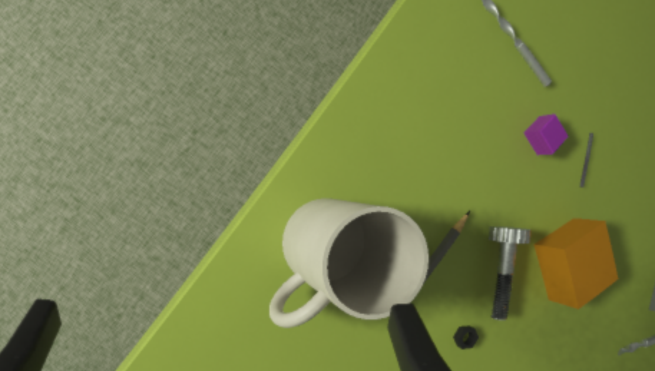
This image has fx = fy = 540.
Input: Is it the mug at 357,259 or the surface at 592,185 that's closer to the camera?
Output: mug at 357,259
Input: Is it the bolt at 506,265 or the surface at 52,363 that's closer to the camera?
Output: bolt at 506,265
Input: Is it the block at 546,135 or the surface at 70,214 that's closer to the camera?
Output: block at 546,135
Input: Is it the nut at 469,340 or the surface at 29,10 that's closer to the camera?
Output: nut at 469,340
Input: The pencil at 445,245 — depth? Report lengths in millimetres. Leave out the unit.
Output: 460
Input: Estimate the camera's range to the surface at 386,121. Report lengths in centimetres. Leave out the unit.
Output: 45.1
